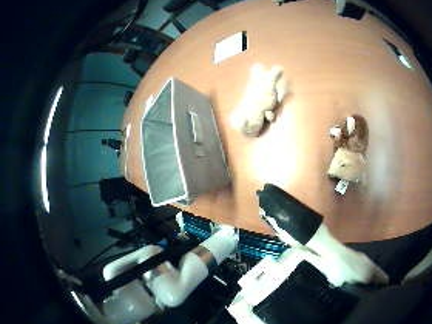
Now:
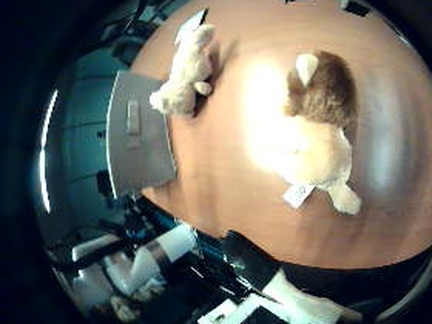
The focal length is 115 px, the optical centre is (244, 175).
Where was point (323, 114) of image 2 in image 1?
[356, 149]
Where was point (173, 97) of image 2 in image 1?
[252, 121]
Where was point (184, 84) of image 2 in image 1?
[260, 111]
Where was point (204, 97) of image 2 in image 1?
[268, 123]
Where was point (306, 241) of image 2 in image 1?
[341, 221]
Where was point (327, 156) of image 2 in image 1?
[357, 167]
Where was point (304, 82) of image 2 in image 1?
[349, 133]
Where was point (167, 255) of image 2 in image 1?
[215, 258]
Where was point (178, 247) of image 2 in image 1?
[223, 250]
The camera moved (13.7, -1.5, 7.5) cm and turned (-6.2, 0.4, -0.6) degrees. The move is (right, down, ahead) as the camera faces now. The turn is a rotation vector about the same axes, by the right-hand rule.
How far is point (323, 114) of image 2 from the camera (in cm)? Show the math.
In image 1: (356, 149)
Lens distortion: too large to triangulate
Depth: about 7.3 cm
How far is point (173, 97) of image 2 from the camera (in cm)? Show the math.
In image 1: (252, 121)
Lens distortion: too large to triangulate
Depth: about 15.2 cm
